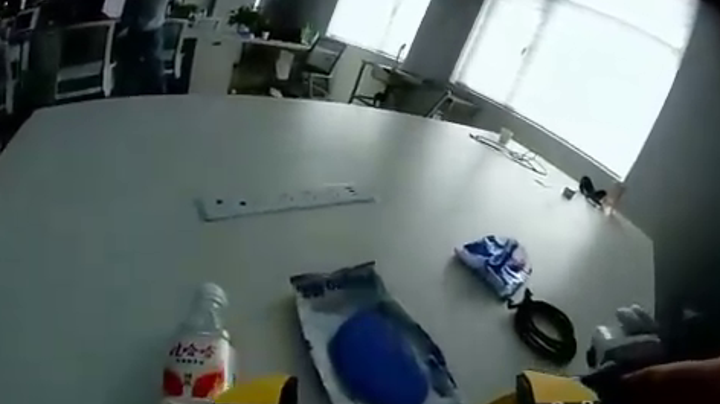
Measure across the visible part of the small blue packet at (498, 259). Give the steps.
Physical size ≈ 10.8 cm
Edges: (477, 240), (524, 283)
Apparent size = sqrt((524 - 477)^2 + (283 - 240)^2) = 64 px
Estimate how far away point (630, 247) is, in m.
1.053
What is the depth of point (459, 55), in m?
2.594
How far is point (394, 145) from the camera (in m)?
0.855
